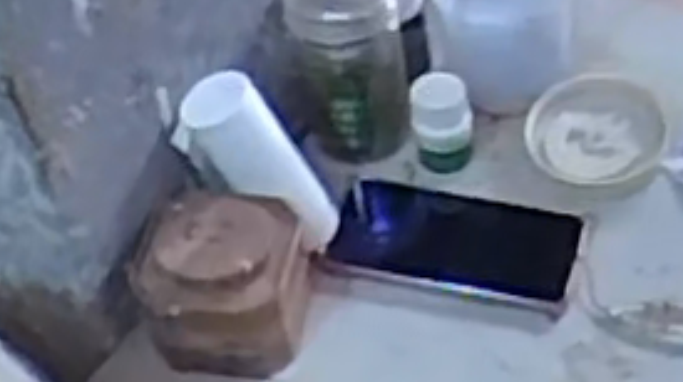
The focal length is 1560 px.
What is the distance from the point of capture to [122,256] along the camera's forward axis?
102.5 cm

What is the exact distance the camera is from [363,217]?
1.127 meters

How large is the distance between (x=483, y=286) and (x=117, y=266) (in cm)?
23.9

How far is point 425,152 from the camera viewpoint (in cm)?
113.1

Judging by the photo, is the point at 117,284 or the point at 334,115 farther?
the point at 334,115

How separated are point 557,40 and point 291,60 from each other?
19.9cm

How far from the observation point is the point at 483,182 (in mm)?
1119

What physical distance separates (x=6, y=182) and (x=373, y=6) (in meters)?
0.276

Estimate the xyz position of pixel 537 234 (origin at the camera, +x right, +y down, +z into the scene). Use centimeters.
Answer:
(13.6, 3.0, 107.7)

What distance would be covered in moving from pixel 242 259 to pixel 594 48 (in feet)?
1.149

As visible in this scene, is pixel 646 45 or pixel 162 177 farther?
pixel 646 45

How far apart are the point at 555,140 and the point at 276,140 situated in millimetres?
220

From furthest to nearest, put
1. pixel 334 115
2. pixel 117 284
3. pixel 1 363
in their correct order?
pixel 334 115 > pixel 117 284 > pixel 1 363

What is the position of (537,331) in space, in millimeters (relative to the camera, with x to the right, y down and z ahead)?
(129, 93, 1025)

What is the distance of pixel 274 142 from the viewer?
1.033 m

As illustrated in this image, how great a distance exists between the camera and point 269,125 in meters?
1.027

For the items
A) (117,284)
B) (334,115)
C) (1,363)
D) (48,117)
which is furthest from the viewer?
(334,115)

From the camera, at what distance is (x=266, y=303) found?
3.206ft

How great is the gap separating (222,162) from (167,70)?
7.3 centimetres

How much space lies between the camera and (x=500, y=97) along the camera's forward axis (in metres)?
1.170

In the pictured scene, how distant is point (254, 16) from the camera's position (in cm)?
106.6

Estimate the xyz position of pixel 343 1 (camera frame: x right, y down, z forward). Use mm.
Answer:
(2, -128, 1060)

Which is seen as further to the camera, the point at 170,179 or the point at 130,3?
the point at 170,179
